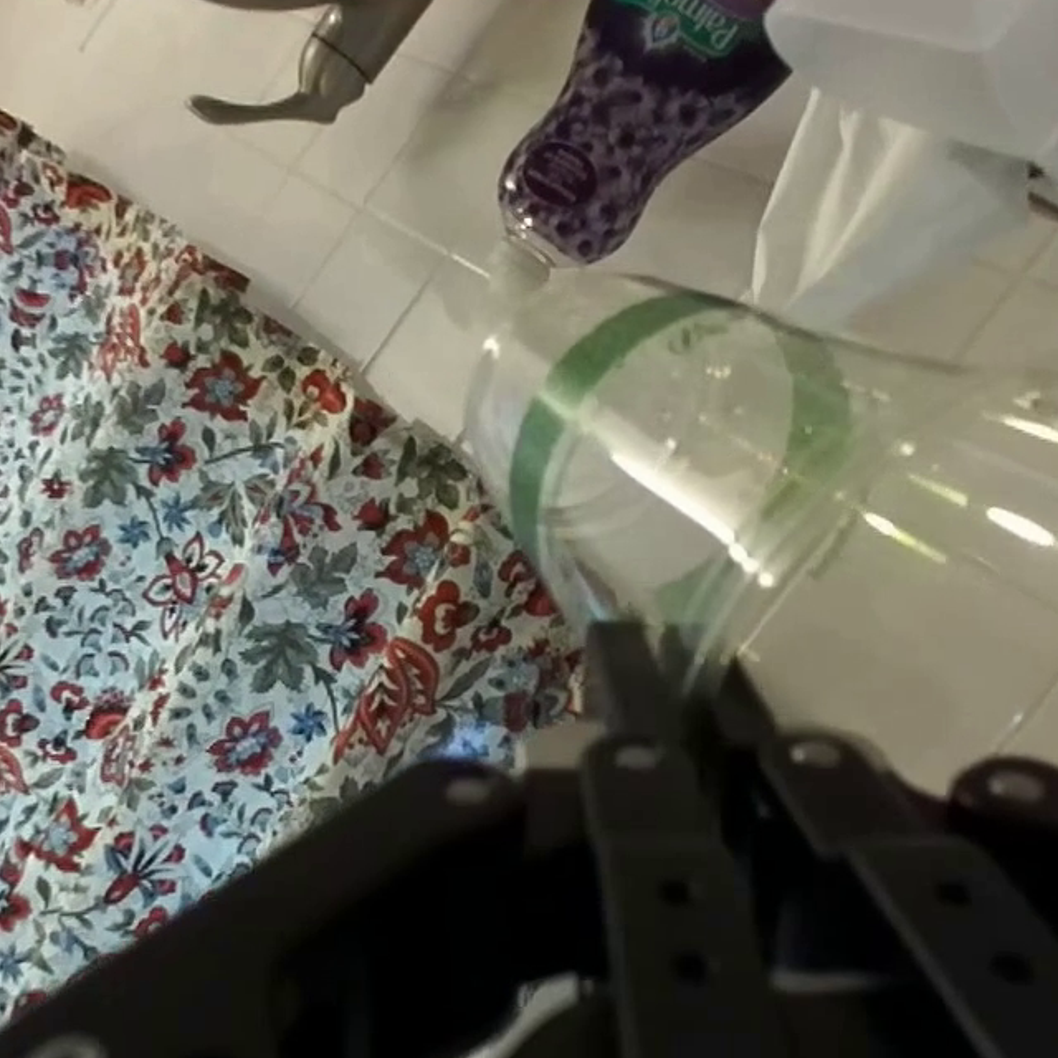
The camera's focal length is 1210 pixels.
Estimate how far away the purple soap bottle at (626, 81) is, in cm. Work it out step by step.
True size ≈ 8.2 cm
Endpoints: (573, 54), (725, 131)
Size in the image = √((725 − 573)² + (131 − 54)²) = 170 px
Depth = focal length × true size ÷ size in the image = 1210 × 8.2 ÷ 170 = 58.4 cm
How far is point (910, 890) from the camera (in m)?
0.10
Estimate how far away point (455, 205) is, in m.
0.84
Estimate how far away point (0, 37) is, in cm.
168.1
